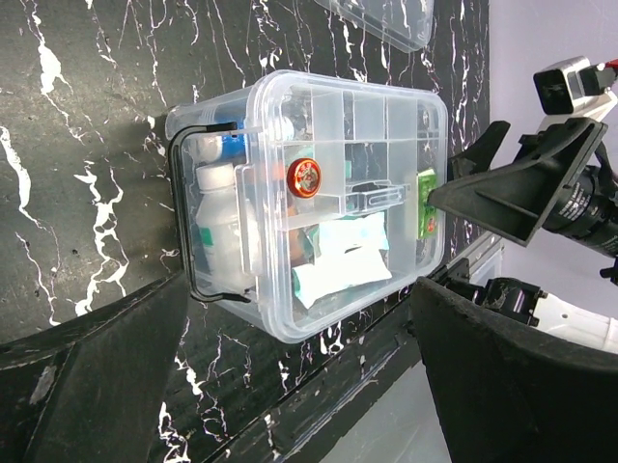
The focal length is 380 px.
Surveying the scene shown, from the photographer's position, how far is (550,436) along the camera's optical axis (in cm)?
6.5

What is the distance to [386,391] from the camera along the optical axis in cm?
57.5

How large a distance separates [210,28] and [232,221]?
0.602 feet

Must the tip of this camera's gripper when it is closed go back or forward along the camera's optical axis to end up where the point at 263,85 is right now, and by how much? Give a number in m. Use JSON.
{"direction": "forward", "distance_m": 0.046}

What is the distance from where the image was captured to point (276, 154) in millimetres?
203

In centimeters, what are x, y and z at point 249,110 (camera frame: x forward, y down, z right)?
(19.6, -6.4, -2.7)

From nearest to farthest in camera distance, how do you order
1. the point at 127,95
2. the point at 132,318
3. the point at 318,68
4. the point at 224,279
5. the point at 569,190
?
the point at 132,318, the point at 224,279, the point at 127,95, the point at 569,190, the point at 318,68

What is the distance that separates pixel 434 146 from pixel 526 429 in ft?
0.974

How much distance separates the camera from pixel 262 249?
0.212m

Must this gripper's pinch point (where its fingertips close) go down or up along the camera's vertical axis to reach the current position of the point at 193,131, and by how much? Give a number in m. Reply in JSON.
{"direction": "up", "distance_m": 0.076}

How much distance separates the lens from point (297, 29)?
36.8 cm

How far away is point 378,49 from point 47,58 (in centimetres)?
35.7

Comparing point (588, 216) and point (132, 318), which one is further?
point (588, 216)

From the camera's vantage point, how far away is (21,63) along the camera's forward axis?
0.224 m

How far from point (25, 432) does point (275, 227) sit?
15.3 centimetres

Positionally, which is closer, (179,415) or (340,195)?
(340,195)

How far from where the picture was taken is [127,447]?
9.8cm

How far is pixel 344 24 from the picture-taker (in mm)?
413

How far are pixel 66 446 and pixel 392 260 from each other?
28.3cm

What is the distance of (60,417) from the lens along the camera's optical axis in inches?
2.80

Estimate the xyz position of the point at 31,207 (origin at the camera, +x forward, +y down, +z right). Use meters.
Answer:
(0.236, -0.017, -0.170)

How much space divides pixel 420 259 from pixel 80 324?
0.969 feet

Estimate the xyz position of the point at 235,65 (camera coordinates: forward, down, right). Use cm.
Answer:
(32.5, -14.6, -5.8)

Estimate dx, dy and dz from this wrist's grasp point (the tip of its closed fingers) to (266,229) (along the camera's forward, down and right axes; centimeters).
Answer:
(5.8, -2.2, -1.7)

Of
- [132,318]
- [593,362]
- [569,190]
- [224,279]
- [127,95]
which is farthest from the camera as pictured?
[569,190]

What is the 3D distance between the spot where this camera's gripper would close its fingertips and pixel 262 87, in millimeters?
107
